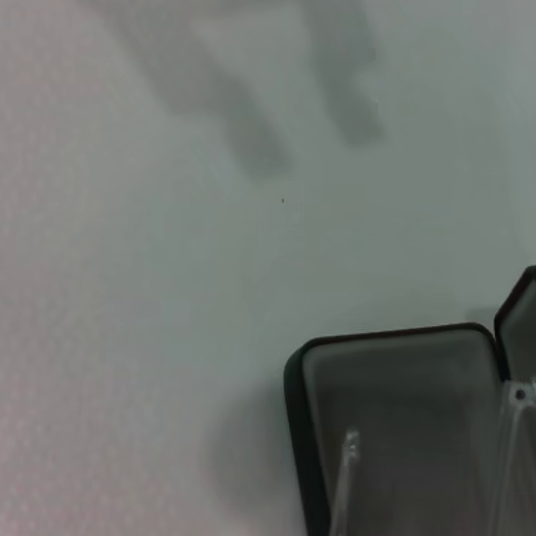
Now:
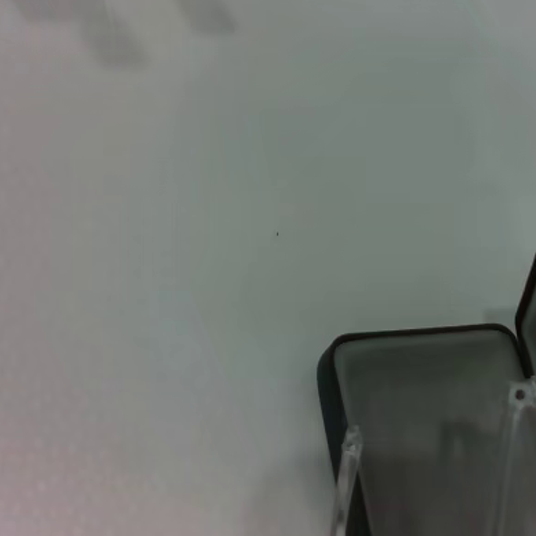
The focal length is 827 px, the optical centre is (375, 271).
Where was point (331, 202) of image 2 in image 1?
[347, 176]
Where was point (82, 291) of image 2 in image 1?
[79, 245]
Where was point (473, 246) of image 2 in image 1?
[489, 237]
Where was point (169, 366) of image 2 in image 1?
[162, 333]
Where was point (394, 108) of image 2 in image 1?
[423, 82]
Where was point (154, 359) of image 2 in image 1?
[147, 325]
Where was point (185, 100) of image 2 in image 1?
[206, 51]
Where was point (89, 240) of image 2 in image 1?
[91, 191]
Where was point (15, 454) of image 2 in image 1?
out of view
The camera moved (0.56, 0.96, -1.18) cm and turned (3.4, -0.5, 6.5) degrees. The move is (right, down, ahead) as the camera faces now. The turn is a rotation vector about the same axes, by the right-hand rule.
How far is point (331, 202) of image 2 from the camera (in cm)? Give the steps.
Match in image 1: (347, 176)
Lens distortion: small
With the camera's turn undone = (347, 176) rotated by (-3.4, 0.5, -6.5) degrees = (347, 229)
Parallax in y = 229 - 202 = 27 px
Pixels from centre = 229 - 271 = -42 px
Depth = (focal length * move down - pixels from centre * move ahead) / parallax = (827 * 0.96 - (-42) * (-1.18)) / 27 = (793.92 - 49.56) / 27 = 744.36 / 27 = 27.6 cm
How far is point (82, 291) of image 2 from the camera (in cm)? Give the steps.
Match in image 1: (79, 245)
Lens distortion: small
With the camera's turn undone = (79, 245) rotated by (-3.4, 0.5, -6.5) degrees = (89, 327)
Parallax in y = 327 - 291 = 36 px
Pixels from centre = 327 - 271 = 56 px
Depth = (focal length * move down - pixels from centre * move ahead) / parallax = (827 * 0.96 - 56 * (-1.18)) / 36 = (793.92 - (-66.08)) / 36 = 860 / 36 = 23.9 cm
